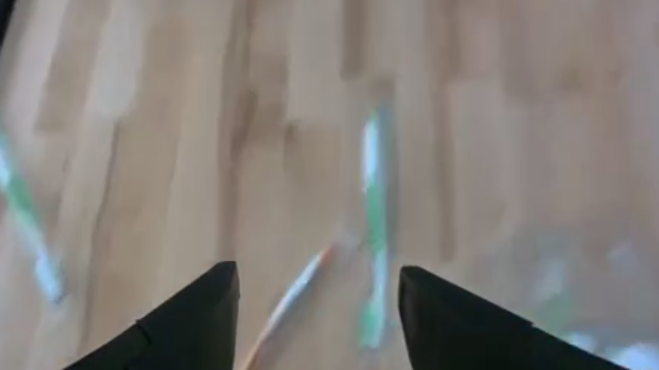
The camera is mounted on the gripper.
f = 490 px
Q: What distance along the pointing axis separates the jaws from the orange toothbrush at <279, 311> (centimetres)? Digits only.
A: 20.2
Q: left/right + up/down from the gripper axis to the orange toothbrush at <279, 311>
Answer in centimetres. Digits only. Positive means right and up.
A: -0.8, -13.7
